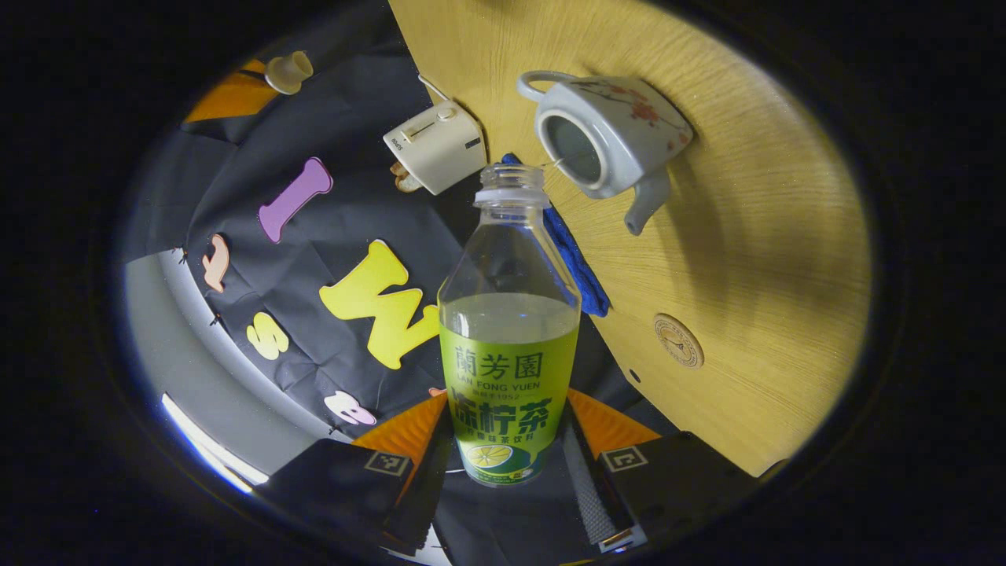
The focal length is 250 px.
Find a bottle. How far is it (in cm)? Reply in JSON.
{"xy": [508, 297], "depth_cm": 8.8}
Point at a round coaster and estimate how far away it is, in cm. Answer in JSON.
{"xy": [676, 336], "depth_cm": 27.2}
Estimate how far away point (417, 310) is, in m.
0.621
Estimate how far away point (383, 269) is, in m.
0.580
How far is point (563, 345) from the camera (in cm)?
9.3
